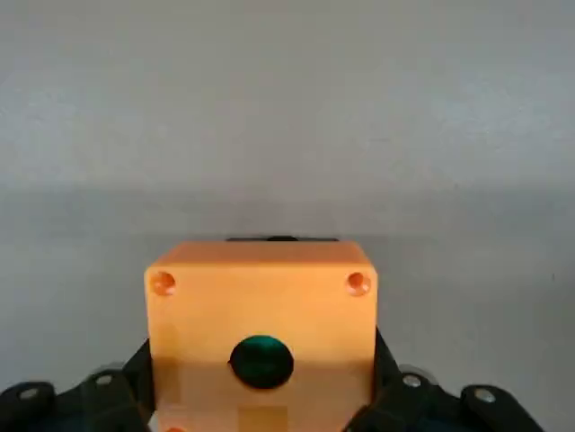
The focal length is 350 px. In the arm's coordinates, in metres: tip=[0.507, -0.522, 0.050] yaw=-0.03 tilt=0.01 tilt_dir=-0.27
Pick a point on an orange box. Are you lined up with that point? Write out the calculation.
Orange box: at (306, 294)
Where the gripper would land: (270, 334)
Offset right in the image: about 0.015 m
Offset up in the image: about 0.031 m
Image right, in the arm's axes = (cos(yaw), sin(yaw)) = (cos(-0.03), sin(-0.03)) = (1.000, -0.030)
Image up, in the arm's axes = (-sin(yaw), cos(yaw)) = (0.030, 1.000)
Move = offset right * image right + offset up * image up = 0.015 * (1.000, -0.030) + 0.031 * (0.030, 1.000) = (0.016, 0.031) m
New position = tip + move = (0.507, -0.522) + (0.016, 0.031) = (0.523, -0.491) m
Length of the move = sqrt(0.016^2 + 0.031^2) = 0.035 m
Lined up (within 0.02 m)? 0.035 >= 0.02, so no
